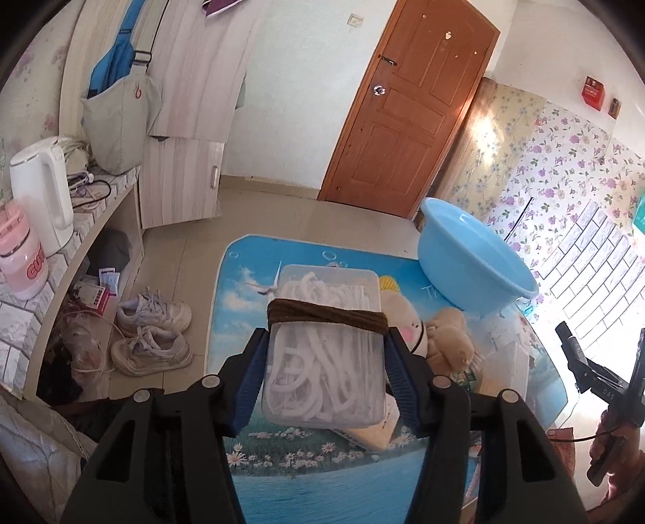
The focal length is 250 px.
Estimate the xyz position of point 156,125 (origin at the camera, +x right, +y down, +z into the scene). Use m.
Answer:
(-0.543, -0.467, 0.563)

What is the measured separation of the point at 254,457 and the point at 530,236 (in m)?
1.685

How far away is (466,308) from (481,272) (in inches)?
3.24

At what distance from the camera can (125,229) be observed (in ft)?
2.384

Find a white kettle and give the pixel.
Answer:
(40, 194)

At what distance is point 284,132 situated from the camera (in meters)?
1.341

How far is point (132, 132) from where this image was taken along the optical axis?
46.9cm

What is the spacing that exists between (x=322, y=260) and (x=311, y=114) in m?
1.349

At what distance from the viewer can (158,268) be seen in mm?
849

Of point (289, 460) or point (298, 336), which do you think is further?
point (289, 460)

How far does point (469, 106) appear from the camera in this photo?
1.364 meters

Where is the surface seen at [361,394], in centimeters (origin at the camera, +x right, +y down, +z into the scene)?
(1.5, 5.0, 8.9)

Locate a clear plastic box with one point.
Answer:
[326, 376]

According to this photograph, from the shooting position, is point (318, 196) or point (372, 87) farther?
point (318, 196)

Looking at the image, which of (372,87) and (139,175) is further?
(372,87)

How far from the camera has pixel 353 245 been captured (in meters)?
1.455

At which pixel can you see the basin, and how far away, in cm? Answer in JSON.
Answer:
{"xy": [472, 262], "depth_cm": 27.6}

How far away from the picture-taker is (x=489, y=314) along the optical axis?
0.339 metres

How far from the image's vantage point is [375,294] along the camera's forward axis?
4.56 inches

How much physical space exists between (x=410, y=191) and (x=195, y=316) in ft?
5.895

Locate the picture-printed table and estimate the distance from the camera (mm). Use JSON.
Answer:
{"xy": [282, 464], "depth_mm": 129}
